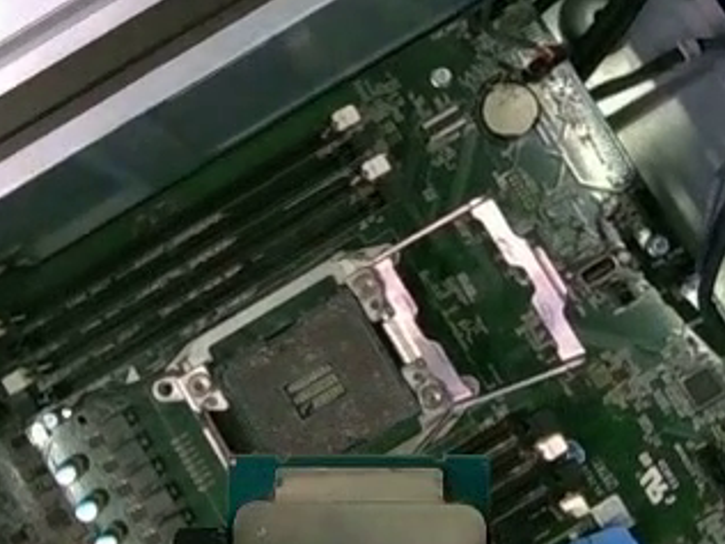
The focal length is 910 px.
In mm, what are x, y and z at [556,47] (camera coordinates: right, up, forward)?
(70, 82, 329)

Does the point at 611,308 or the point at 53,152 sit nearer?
the point at 53,152

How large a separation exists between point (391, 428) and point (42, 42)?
0.201 m

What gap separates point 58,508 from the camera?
33.0 cm

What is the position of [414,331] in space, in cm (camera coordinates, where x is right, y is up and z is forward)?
(1.8, -2.1, 32.8)

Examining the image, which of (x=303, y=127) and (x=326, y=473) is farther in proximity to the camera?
(x=303, y=127)

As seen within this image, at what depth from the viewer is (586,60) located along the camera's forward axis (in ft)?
1.148

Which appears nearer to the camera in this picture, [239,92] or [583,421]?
[239,92]

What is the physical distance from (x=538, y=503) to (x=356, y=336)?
0.086 meters

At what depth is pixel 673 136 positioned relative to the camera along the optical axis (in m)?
0.357

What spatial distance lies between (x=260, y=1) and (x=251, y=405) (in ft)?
0.591

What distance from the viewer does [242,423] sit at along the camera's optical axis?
331 mm

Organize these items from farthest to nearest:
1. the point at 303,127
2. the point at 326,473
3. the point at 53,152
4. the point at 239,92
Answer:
the point at 303,127
the point at 239,92
the point at 53,152
the point at 326,473

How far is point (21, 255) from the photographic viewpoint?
321 mm

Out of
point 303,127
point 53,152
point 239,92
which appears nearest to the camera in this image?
point 53,152

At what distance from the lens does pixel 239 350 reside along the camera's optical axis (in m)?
0.332

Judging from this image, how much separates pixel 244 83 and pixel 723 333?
0.193 meters

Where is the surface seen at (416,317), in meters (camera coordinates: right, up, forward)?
(0.019, -0.016, 0.331)

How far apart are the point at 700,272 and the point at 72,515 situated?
23.7cm

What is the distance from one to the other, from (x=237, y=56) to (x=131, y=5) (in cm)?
18.6

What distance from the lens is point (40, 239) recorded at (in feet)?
1.052

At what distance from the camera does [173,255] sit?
1.085 ft

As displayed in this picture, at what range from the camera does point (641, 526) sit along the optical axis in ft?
1.119
